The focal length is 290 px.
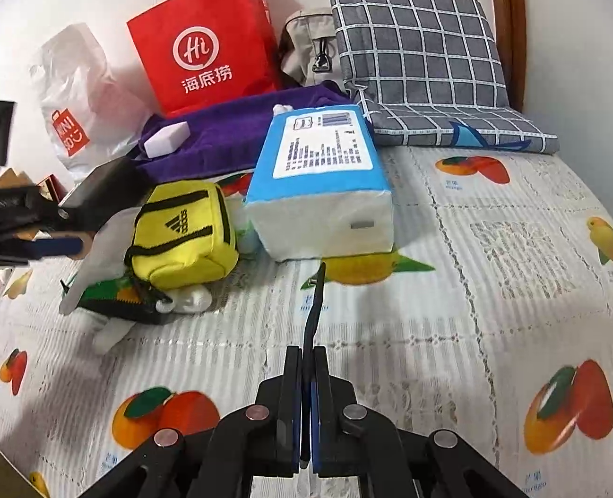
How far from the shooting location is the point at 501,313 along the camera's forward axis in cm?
14.7

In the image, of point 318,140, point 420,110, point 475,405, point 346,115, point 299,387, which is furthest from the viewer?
point 420,110

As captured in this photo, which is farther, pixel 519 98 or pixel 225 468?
pixel 519 98

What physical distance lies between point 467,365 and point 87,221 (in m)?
0.26

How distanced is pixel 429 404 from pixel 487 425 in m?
0.04

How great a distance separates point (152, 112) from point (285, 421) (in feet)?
2.01

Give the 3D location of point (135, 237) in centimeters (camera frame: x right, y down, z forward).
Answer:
(-12.1, -1.1, 18.2)

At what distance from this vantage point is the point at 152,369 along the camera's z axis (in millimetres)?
162

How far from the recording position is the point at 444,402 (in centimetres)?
12.0

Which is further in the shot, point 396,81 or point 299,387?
point 396,81

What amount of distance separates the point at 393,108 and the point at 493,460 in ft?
1.28

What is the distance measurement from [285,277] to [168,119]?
0.47m

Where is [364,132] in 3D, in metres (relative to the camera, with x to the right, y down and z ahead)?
(0.044, -0.092, 0.213)

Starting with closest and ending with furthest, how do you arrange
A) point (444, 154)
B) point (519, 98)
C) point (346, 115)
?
point (346, 115)
point (444, 154)
point (519, 98)

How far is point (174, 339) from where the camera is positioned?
0.577 feet

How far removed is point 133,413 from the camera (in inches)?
5.51

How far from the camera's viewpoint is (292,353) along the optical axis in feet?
0.36

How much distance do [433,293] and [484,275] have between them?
0.137ft

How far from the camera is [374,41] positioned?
1.084 ft

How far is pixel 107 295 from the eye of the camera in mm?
165

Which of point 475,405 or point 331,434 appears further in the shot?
point 475,405

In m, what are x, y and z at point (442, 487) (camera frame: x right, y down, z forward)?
(0.031, 0.052, 0.043)

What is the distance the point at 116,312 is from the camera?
17.8 cm
